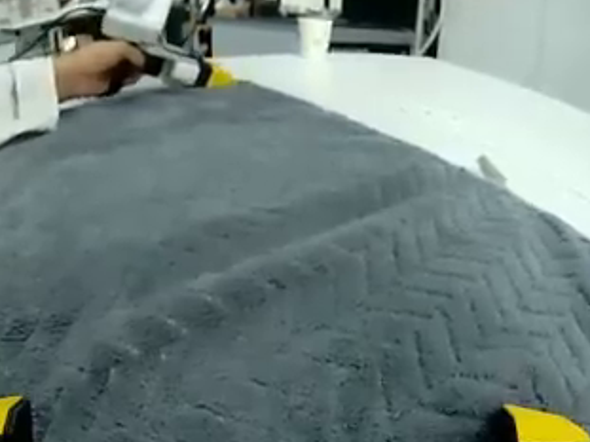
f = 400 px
The spot at (308, 128) is at a depth of 35.3 cm.
In this image, the depth of the grey towel at (325, 308) is roughly 15.9 cm.
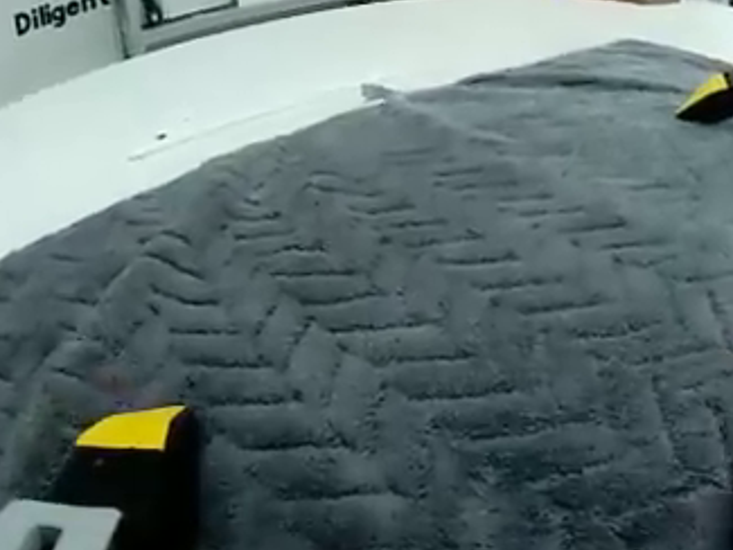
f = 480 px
The white tabletop at (140, 113) is at a depth of 41.4 cm.
In this image, the depth of the spot at (174, 163) is roughly 29.3 cm.
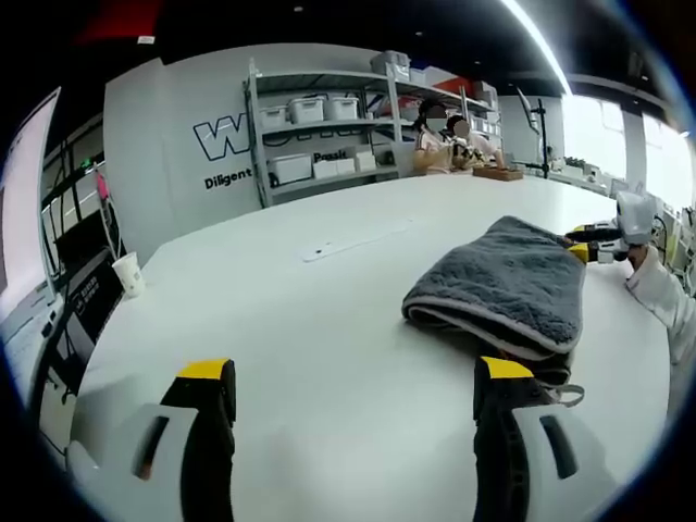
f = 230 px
The spot at (252, 172) is at a depth of 224.2 cm.
In this image, the depth of the spot at (161, 182) is roughly 168.6 cm.
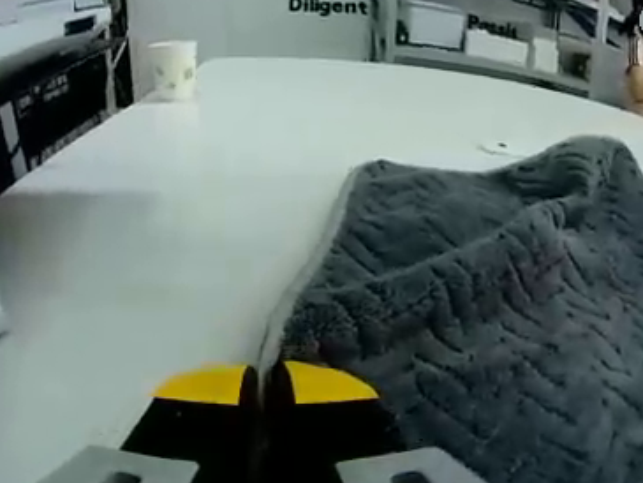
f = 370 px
The towel at (536, 305) is at a depth of 17.0 cm.
In this image, the depth of the table at (219, 184) is roughly 26.7 cm.
